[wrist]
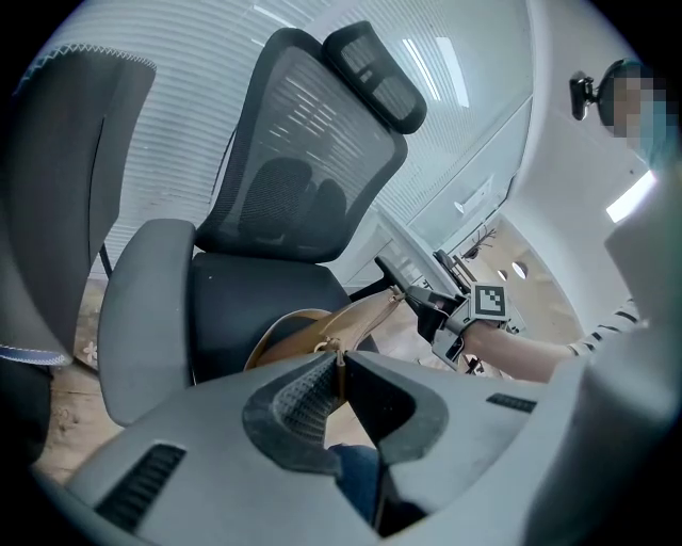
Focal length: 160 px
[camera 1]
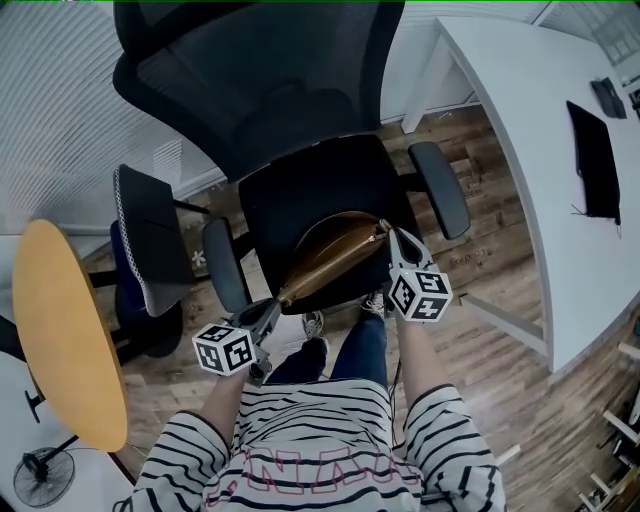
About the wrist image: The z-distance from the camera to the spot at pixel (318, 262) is 25.3 inches.
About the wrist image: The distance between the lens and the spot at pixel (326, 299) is 20.5 inches.
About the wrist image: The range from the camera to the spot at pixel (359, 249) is 36.8 inches.
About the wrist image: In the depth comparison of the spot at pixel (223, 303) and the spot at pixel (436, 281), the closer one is the spot at pixel (223, 303).
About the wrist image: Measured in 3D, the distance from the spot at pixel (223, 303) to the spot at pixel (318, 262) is 15.6 inches.
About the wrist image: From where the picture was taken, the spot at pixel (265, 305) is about 14.6 inches away.
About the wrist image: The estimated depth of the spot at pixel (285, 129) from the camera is 10.7 inches.
